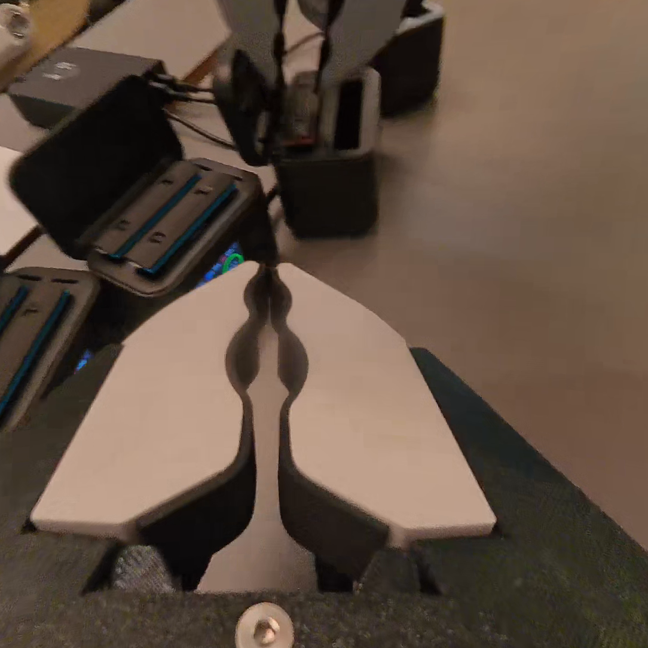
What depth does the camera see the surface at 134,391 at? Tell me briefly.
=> The distance from the camera to the surface at 134,391 is 8.1 centimeters.
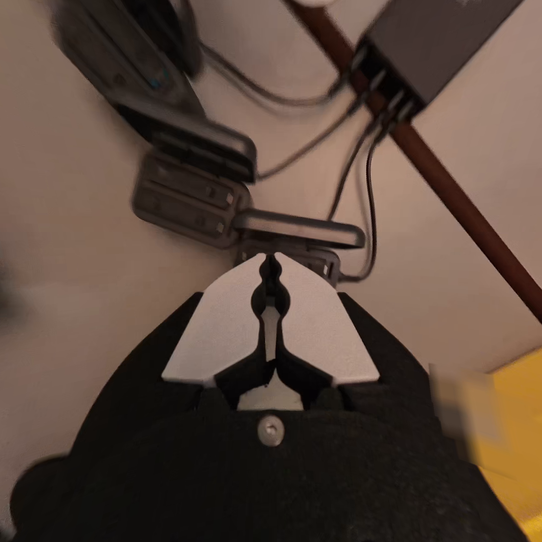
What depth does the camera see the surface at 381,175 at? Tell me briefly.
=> The distance from the camera to the surface at 381,175 is 20.0 centimeters.
